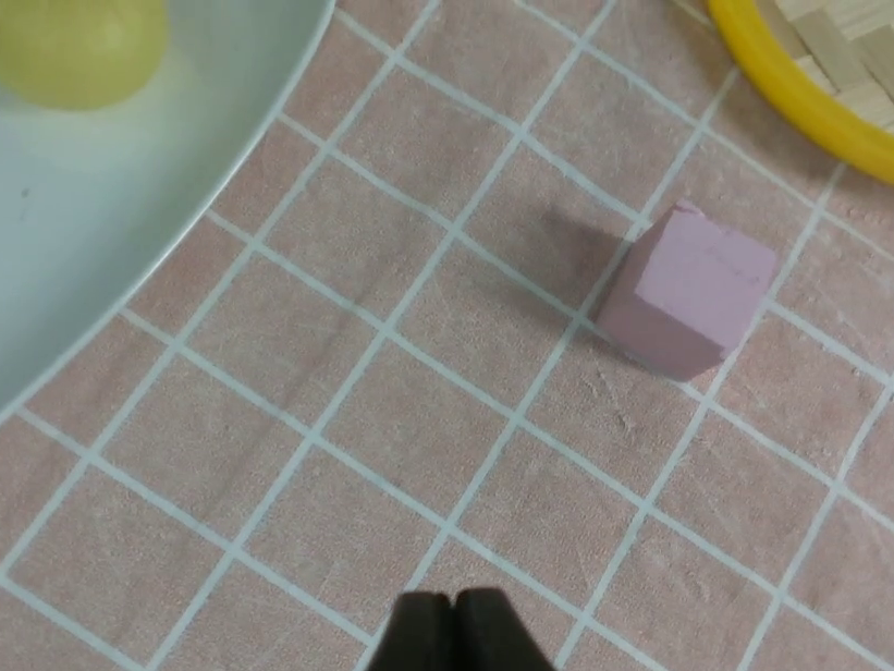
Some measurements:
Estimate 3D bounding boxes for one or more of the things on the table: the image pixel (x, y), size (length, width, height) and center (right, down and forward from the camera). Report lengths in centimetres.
1. pink cube: [689, 291]; [3.8, 3.8, 3.4]; [6.8, -1.1, 30.2] cm

